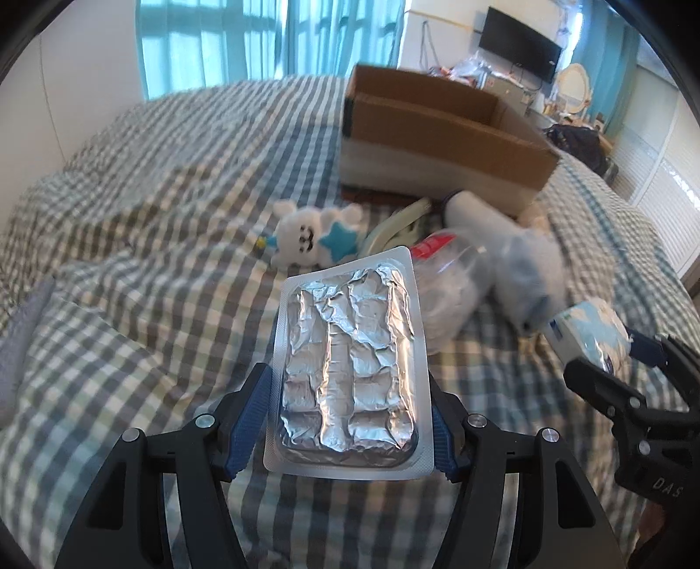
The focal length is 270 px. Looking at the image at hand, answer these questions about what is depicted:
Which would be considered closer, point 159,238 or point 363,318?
point 363,318

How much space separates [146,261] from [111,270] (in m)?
0.035

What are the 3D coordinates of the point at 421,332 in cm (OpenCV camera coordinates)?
(3.1, 1.3, 9.9)

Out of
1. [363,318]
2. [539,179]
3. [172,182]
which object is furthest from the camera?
[172,182]

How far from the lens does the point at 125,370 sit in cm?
12.7

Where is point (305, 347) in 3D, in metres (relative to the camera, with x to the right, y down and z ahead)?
(-0.014, 0.020, 0.111)

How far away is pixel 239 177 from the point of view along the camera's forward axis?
0.758 feet

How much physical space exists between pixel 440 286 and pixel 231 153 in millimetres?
280

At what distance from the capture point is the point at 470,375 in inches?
5.99

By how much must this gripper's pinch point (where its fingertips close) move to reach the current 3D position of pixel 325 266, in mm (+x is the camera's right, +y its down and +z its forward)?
(-10, -59, 66)

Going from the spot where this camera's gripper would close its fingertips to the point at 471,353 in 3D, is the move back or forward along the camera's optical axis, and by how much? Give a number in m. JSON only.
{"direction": "forward", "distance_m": 0.033}

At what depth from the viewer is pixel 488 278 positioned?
0.171 metres

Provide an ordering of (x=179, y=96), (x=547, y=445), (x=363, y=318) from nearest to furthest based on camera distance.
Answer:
(x=547, y=445)
(x=363, y=318)
(x=179, y=96)

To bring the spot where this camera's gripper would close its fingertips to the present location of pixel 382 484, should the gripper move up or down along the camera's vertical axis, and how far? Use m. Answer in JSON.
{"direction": "down", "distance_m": 0.060}

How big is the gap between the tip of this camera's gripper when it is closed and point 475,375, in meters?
0.091

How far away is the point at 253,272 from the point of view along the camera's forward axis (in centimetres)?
19.0

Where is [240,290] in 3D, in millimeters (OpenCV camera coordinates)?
(-70, -6, 181)

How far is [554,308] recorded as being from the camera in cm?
14.5

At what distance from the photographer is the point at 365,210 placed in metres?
0.252

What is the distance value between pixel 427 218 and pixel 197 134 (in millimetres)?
345

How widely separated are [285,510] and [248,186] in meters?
0.261

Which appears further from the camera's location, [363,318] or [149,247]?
[149,247]

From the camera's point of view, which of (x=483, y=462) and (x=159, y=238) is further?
(x=159, y=238)

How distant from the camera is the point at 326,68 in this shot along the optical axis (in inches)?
62.54

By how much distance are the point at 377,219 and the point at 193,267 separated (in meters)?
0.167

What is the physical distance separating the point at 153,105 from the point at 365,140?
0.622 m

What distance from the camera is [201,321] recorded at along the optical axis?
0.539 ft
